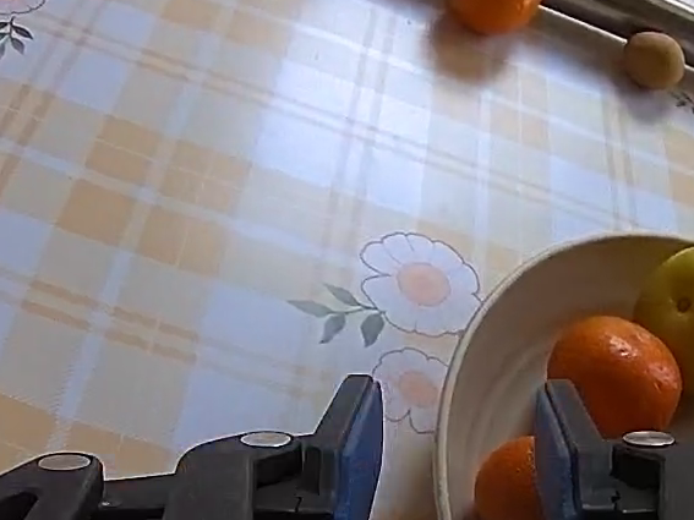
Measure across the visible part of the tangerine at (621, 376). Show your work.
Real size ≈ 3.8 cm
Opposite edges: (571, 325), (667, 423)
Size in pixels = √((667 - 571)² + (423 - 325)²) = 137 px
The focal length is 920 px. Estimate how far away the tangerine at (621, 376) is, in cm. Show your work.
Distance = focal length · real size / size in pixels = 920 · 3.8 / 137 = 25.5 cm
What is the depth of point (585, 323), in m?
0.247
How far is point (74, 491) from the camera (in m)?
0.085
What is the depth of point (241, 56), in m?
0.313
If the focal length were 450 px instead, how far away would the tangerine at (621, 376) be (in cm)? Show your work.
Distance = focal length · real size / size in pixels = 450 · 3.8 / 137 = 12.5 cm
